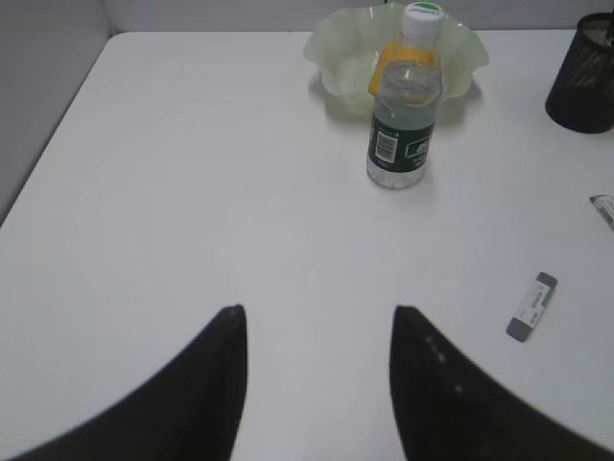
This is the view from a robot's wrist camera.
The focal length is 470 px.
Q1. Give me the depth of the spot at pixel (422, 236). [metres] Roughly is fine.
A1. 0.43 metres, roughly.

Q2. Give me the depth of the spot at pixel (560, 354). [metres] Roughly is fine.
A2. 0.36 metres, roughly.

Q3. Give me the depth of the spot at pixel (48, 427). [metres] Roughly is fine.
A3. 0.33 metres, roughly.

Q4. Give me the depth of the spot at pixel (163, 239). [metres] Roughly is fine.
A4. 0.44 metres, roughly.

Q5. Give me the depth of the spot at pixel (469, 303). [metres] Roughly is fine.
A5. 0.39 metres, roughly.

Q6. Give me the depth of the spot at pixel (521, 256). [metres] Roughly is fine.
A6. 0.42 metres, roughly.

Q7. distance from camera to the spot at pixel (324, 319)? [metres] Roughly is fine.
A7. Roughly 0.38 metres from the viewpoint.

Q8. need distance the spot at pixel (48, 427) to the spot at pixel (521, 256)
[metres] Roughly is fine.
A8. Around 0.39 metres, point to point.

